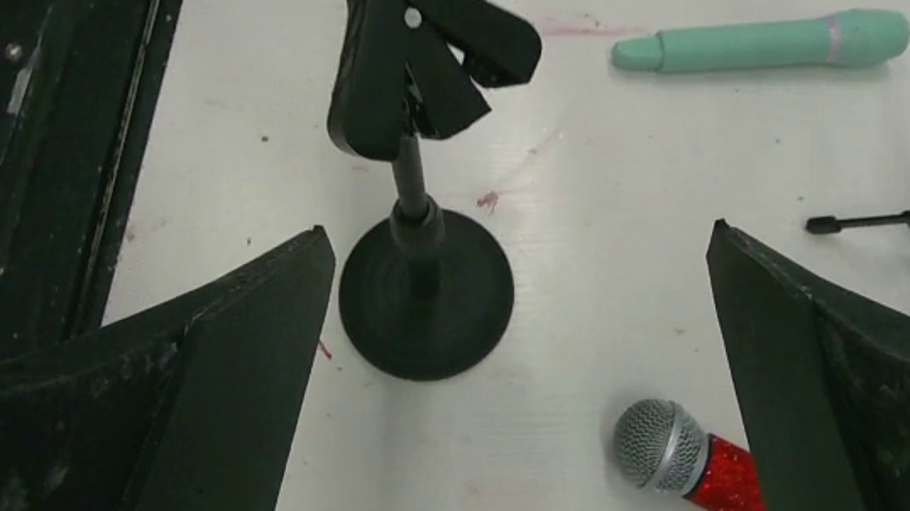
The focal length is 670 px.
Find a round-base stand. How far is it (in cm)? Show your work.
Position in the image: (423, 337)
Edges: (340, 310), (514, 285)
Apparent span = √((514 - 340)² + (310 - 285)²) = 176 px
Actual span ≈ 10.8 cm
Depth = focal length · actual span / apparent span = 670 · 10.8 / 176 = 41.1 cm
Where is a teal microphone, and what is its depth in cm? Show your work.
Position in the image: (855, 38)
Edges: (616, 45), (908, 36)
Apparent span = √((908 - 616)² + (45 - 36)²) = 292 px
Actual span ≈ 23.2 cm
Depth = focal length · actual span / apparent span = 670 · 23.2 / 292 = 53.2 cm
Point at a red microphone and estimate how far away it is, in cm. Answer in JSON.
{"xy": [663, 450], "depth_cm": 35.6}
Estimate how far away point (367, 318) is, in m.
0.406
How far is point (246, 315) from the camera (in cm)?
10.7
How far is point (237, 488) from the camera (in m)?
0.103
